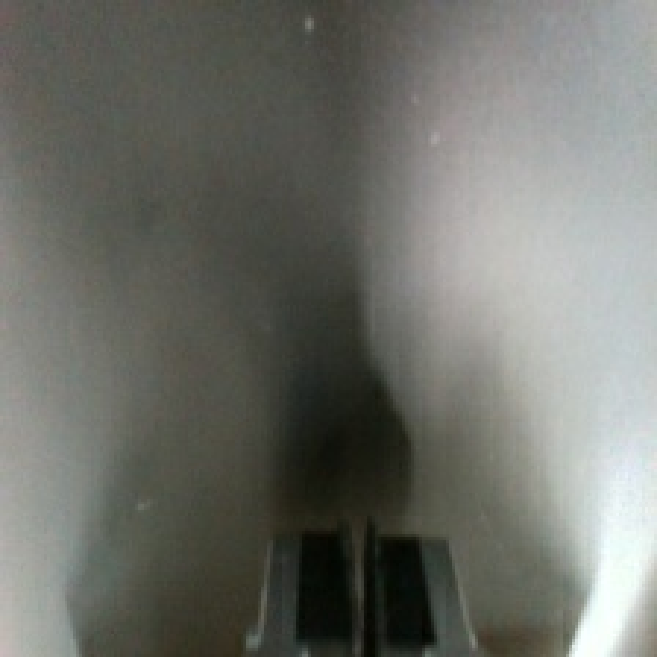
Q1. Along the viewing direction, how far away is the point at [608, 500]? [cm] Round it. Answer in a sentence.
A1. The scene depth at the point at [608, 500] is 9 cm.

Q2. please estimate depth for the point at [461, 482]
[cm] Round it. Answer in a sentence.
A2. The point at [461, 482] sits 9 cm from the camera.

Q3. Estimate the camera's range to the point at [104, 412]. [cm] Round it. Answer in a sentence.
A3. From where the picture was taken, the point at [104, 412] is about 8 cm away.

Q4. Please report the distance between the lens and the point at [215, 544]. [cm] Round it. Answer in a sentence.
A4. As far as I can tell, the point at [215, 544] is 9 cm from the camera.

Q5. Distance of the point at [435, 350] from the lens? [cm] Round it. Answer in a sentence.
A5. From the viewpoint of this photo, the point at [435, 350] is 8 cm away.

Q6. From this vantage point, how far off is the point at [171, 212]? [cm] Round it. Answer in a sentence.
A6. The point at [171, 212] sits 6 cm from the camera.

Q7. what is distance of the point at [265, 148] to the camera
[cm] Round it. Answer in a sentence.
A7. The camera is separated from the point at [265, 148] by 6 cm.

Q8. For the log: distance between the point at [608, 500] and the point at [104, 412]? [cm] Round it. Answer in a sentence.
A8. The real-world distance between the point at [608, 500] and the point at [104, 412] is approximately 9 cm.

